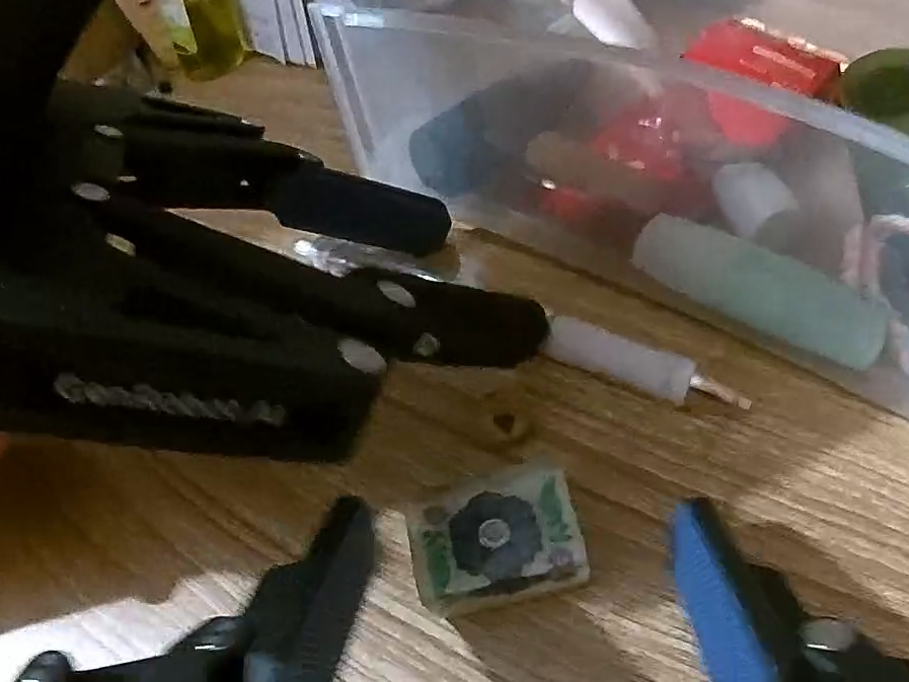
[request] What's the depth to the small tile at (500, 552)? [inches] No need to be exact. Leave out the unit.
[reply] 5
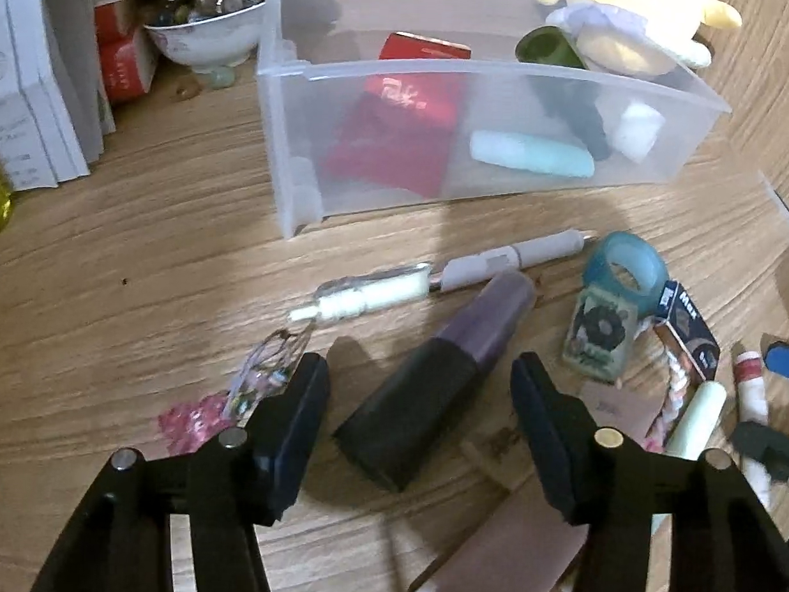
[request] What's the depth to the black-and-purple tube at (440, 380)? [inches] No need to be exact. Leave out the unit.
[reply] 4
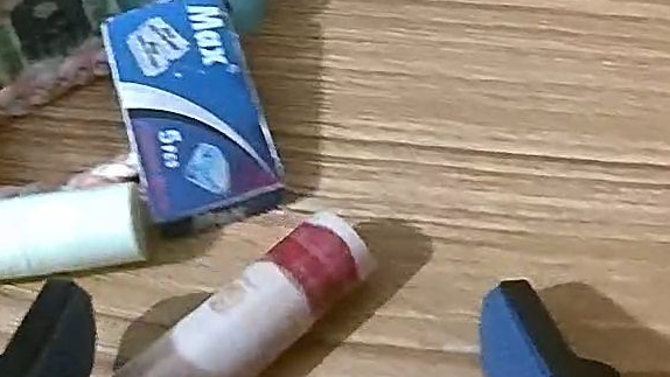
[request] What's the depth to the red-capped tube at (227, 369)? [inches] No need to be exact. Leave out the unit.
[reply] 4
